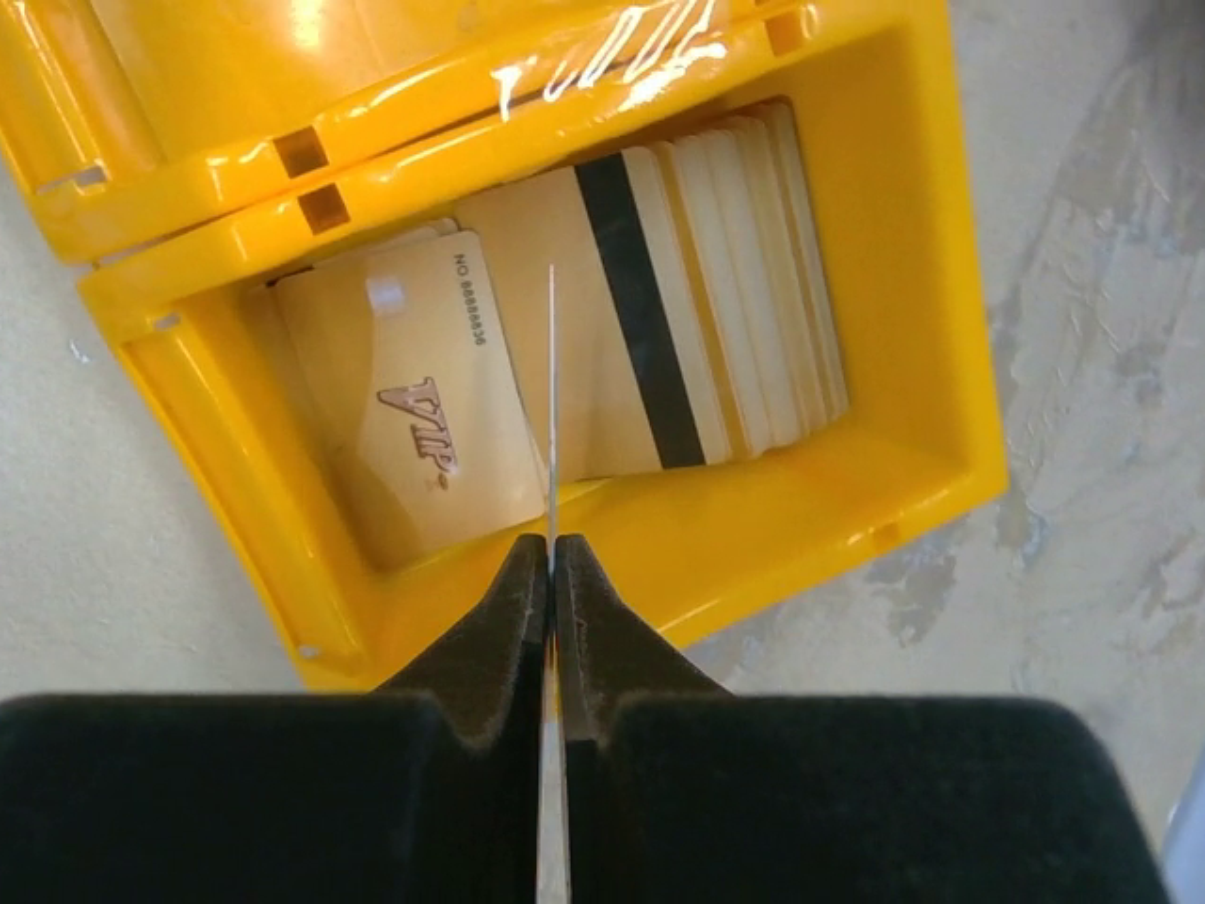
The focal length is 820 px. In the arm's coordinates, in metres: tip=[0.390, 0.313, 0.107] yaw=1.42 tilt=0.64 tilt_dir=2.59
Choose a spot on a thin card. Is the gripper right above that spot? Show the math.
Thin card: at (548, 377)
Where the gripper would land: (476, 439)
Error right in the image ≈ 0.020 m
Error up in the image ≈ 0.016 m
Image right, in the arm's axes = (cos(yaw), sin(yaw)) = (cos(1.42), sin(1.42)) = (0.150, 0.989)
Image up, in the arm's axes = (-sin(yaw), cos(yaw)) = (-0.989, 0.150)
Move = error right × image right + error up × image up = 0.020 × (0.150, 0.989) + 0.016 × (-0.989, 0.150) = (-0.013, 0.022) m
New position = tip + move = (0.390, 0.313) + (-0.013, 0.022) = (0.377, 0.335) m
Distance to move = √((-0.013)² + 0.022²) = 0.026 m
Lined up (within 0.02 m)? 0.026 ≥ 0.02, so no
